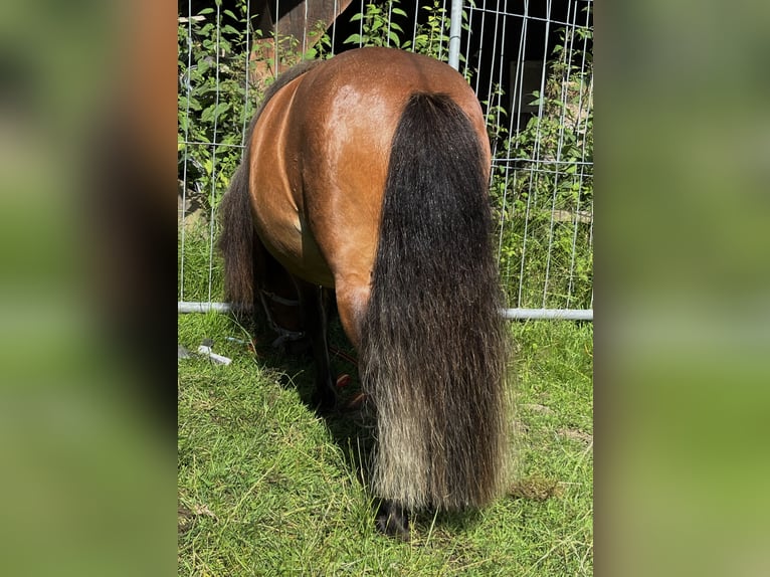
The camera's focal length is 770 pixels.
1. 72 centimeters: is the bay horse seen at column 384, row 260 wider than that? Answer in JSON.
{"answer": false}
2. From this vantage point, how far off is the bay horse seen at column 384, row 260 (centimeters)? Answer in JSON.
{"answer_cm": 156.3}
